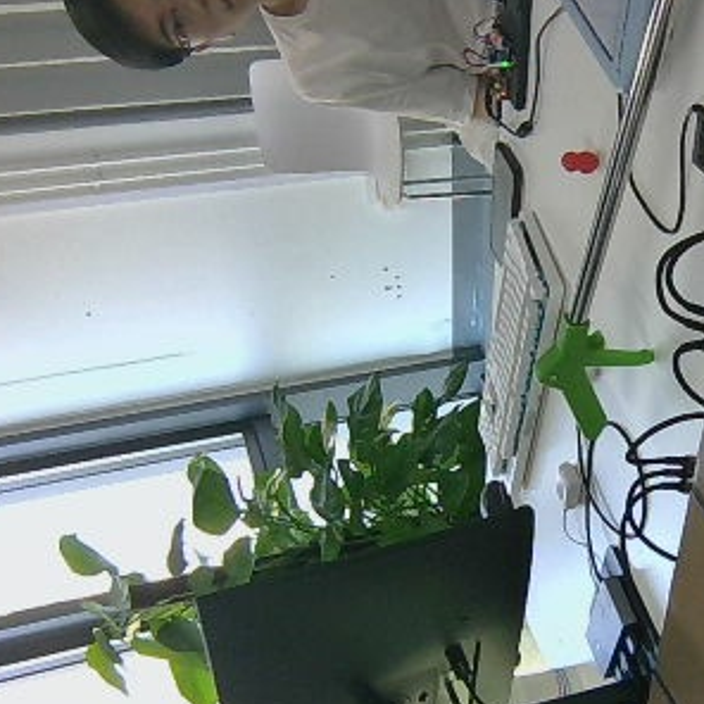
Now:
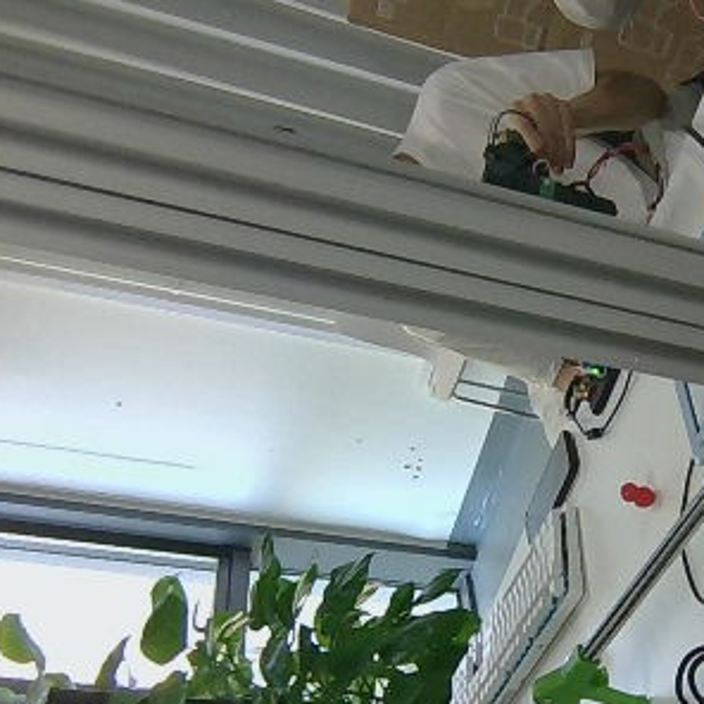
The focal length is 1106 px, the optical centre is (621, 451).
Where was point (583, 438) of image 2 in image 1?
[516, 140]
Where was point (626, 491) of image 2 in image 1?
[568, 161]
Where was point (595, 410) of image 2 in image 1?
[518, 105]
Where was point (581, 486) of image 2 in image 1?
[529, 188]
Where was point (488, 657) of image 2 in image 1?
[501, 391]
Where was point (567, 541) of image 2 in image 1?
[533, 245]
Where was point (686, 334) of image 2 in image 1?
out of view
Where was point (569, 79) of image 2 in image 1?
out of view
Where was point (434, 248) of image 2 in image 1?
out of view
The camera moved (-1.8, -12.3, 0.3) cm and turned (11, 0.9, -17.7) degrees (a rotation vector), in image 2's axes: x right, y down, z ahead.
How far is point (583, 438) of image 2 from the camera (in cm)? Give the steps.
Same point in image 1: (516, 140)
Lens distortion: small
With the camera's turn undone = (516, 140) rotated by (-11, -0.9, 17.7) degrees = (567, 338)
Disparity in y = 338 − 438 = -100 px
Pixels from centre = 338 − 451 = -113 px
Depth = (focal length × move down − pixels from centre × move ahead) / disparity = (1106 × (-12.3) − (-113) × 0.3) / (-100) = (-13603.8 − (-33.9)) / (-100) = -13569.9 / (-100) = 135.7 cm
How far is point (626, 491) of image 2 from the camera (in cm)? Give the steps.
Same point in image 1: (568, 161)
Lens distortion: small
With the camera's turn undone = (568, 161) rotated by (-11, -0.9, 17.7) degrees = (609, 371)
Disparity in y = 371 − 491 = -120 px
Pixels from centre = 371 − 451 = -80 px
Depth = (focal length × move down − pixels from centre × move ahead) / disparity = (1106 × (-12.3) − (-80) × 0.3) / (-120) = (-13603.8 − (-24)) / (-120) = -13579.8 / (-120) = 113.2 cm
